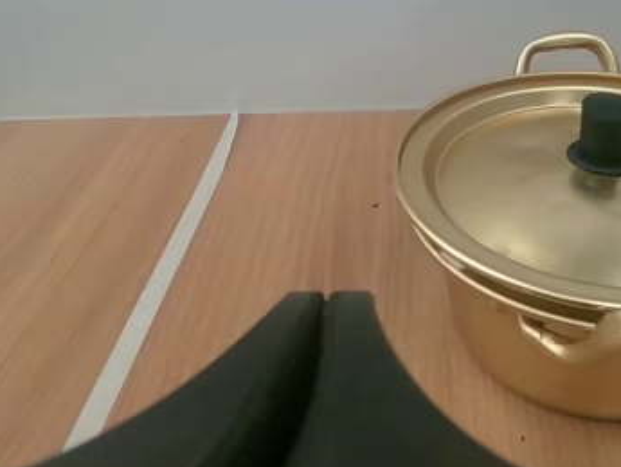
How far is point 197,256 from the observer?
0.383 metres

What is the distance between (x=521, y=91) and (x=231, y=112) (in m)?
0.249

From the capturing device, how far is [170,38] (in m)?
0.488

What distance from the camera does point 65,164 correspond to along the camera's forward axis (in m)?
0.481

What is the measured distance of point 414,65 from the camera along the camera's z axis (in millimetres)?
471

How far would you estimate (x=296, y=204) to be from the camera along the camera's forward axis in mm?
412

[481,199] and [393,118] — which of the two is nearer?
[481,199]

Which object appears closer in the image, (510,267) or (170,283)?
(510,267)

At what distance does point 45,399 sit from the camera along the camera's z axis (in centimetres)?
31.5

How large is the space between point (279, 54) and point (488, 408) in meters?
0.296

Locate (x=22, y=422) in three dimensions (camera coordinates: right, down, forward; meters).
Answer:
(-0.114, 0.075, 0.307)

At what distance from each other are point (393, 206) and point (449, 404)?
0.144 meters

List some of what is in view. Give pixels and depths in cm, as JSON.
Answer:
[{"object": "black knob", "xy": [607, 134], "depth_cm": 25.1}]

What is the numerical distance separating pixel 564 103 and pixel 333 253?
14.0 centimetres

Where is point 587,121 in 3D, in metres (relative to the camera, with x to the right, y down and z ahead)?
(0.107, -0.043, 0.256)

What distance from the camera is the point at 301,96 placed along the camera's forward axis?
1.639 feet

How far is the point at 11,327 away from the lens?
13.97 inches
